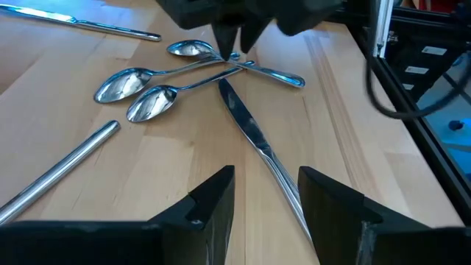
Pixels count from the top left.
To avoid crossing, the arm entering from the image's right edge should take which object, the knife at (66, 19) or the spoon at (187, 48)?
The spoon
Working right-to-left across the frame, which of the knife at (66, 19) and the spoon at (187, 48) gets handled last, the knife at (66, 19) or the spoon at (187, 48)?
The knife
